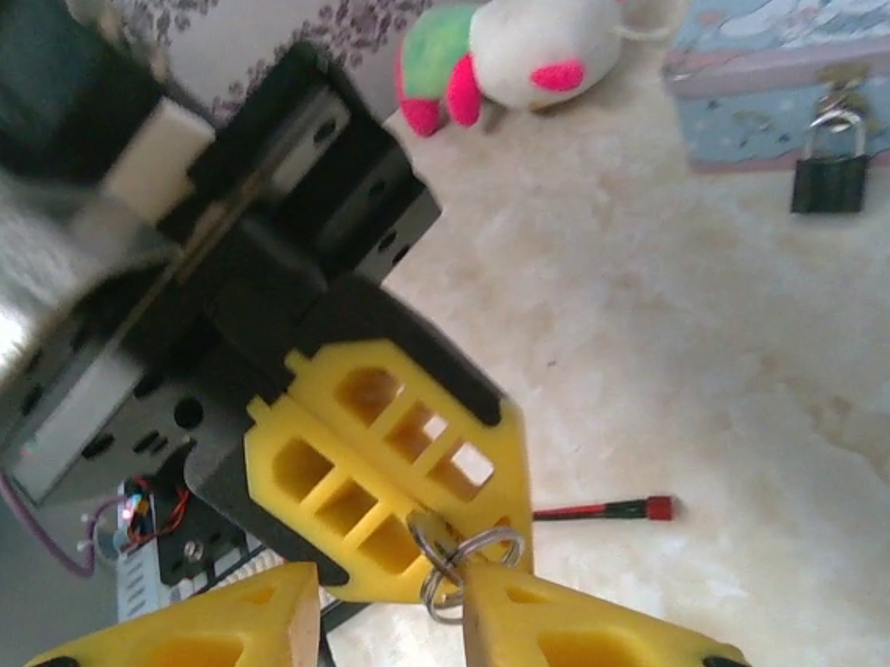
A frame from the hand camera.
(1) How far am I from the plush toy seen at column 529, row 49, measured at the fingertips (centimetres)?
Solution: 44.8 cm.
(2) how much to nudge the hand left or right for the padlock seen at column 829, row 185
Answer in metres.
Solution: 0.229 m to the right.
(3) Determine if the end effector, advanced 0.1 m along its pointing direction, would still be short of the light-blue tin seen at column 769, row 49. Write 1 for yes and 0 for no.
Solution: 1
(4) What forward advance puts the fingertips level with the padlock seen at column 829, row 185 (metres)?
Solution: 0.254 m.
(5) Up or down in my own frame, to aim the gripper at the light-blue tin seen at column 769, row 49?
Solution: Up.
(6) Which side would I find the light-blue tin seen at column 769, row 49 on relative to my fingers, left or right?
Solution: Right.
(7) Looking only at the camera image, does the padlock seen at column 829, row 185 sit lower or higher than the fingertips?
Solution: Higher.
